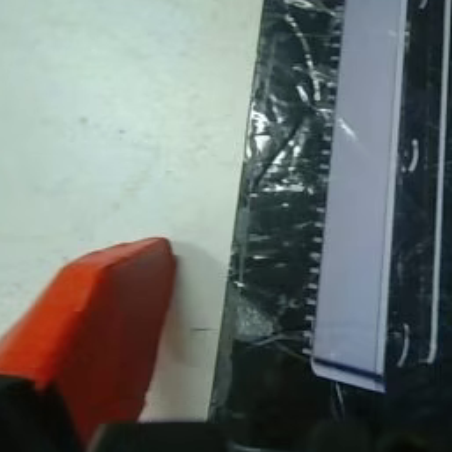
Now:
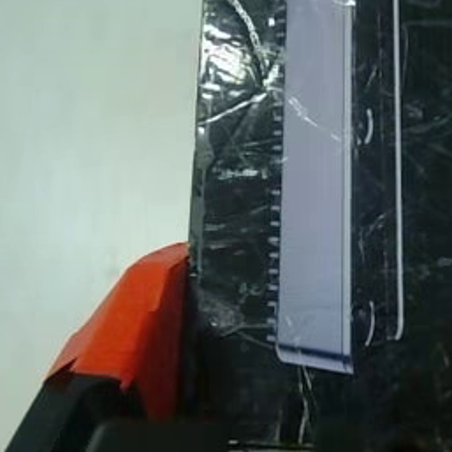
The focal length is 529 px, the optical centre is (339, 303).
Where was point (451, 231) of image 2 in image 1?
moved
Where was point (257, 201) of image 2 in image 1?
moved
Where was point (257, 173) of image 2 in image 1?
moved
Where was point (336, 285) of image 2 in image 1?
moved
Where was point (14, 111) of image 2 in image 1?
out of view
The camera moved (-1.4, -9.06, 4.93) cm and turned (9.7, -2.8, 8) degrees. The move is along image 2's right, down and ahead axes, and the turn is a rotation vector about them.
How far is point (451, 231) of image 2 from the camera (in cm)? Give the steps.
Same point in image 1: it moved, so can't triangulate
Estimated depth ≈ 10.1 cm
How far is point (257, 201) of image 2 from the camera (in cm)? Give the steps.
Same point in image 1: it moved, so can't triangulate
Estimated depth ≈ 10.6 cm
